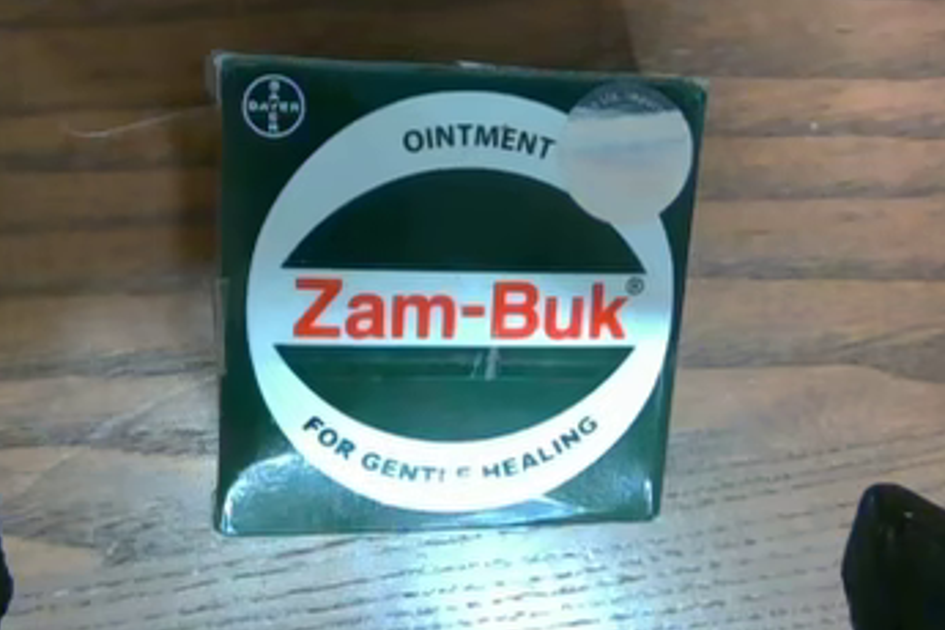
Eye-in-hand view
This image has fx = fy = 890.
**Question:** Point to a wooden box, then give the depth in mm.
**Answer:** not in the image

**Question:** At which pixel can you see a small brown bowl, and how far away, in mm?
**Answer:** not in frame

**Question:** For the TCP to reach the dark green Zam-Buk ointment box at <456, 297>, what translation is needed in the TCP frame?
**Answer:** 7 mm to the right, 14 mm up and 26 mm forward

